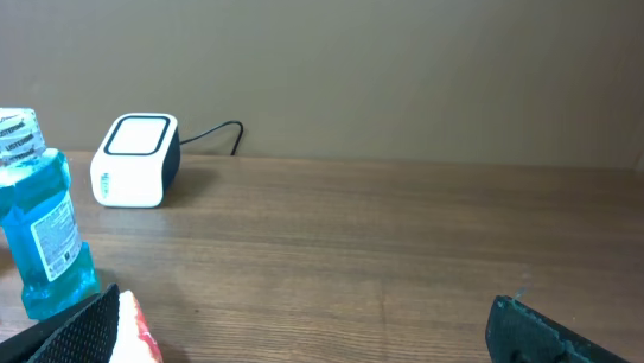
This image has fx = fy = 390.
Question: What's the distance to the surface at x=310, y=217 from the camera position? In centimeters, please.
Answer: 47.3 cm

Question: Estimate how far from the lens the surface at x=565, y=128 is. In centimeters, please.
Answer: 61.7 cm

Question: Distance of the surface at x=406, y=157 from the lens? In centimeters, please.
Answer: 64.2 cm

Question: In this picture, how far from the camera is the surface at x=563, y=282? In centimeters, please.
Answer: 38.9 cm

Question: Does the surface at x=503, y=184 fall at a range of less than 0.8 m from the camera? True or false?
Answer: true

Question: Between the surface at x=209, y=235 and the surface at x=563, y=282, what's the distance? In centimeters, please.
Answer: 36.9 cm

